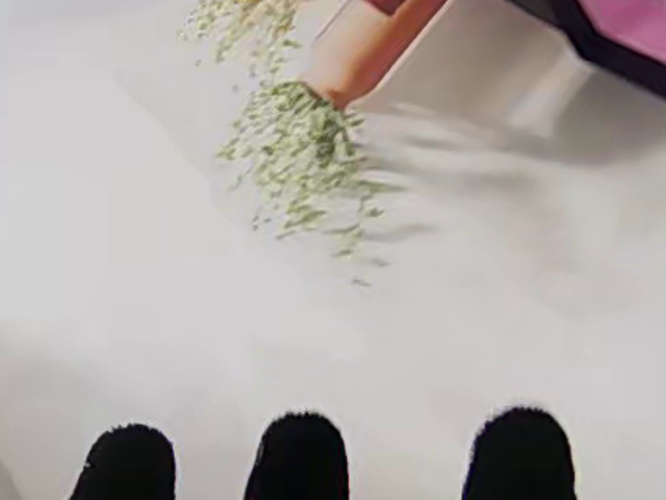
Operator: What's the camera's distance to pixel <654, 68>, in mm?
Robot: 429 mm
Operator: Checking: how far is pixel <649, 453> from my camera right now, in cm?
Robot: 60.0 cm
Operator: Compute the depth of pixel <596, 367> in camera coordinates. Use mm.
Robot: 631 mm
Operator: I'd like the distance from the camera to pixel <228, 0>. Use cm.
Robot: 86.3 cm
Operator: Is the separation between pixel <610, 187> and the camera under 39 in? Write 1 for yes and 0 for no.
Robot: 1
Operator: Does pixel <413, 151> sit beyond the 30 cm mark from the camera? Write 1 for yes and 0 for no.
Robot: 1
